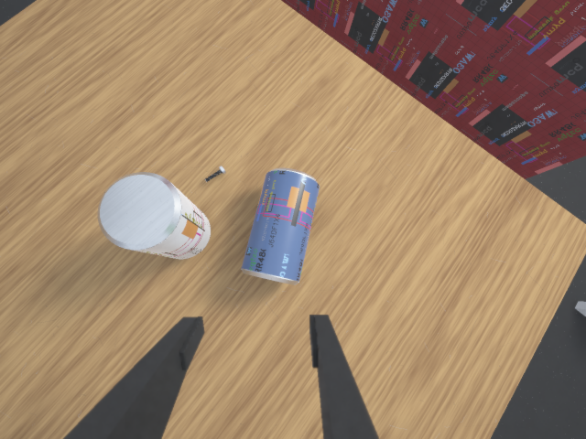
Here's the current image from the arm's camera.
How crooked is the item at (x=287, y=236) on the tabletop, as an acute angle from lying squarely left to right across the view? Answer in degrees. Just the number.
77
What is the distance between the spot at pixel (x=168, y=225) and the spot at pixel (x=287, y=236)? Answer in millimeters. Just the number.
115
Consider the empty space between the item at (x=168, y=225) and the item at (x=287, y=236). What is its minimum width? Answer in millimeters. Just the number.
50
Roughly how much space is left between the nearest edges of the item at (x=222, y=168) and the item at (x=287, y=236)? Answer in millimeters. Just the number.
57
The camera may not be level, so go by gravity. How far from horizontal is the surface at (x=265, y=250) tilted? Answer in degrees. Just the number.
20
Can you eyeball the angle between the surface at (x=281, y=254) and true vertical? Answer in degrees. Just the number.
79
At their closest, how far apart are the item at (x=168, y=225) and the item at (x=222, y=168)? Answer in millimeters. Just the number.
36
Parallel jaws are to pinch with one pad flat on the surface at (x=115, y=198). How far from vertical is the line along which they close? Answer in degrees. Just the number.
0
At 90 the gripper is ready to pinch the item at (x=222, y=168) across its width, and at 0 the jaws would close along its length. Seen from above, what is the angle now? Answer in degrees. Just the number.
35
